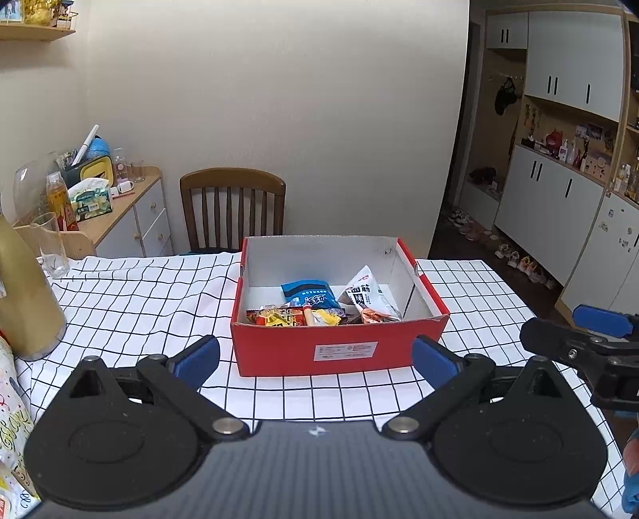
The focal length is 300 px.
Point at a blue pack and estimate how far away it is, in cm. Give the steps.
Pixel: (314, 292)
Edge pixels: (284, 294), (333, 294)
Apparent size = 333 − 284 = 49 px
Actual size ≈ 8.5 cm
Distance from the camera = focal length × actual size ÷ apparent size = 300 × 8.5 ÷ 49 = 52.0 cm
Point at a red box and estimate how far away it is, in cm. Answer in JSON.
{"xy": [274, 262], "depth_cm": 52.6}
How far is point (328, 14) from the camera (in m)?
0.826
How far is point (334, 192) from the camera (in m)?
1.253
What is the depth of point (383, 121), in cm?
110.3
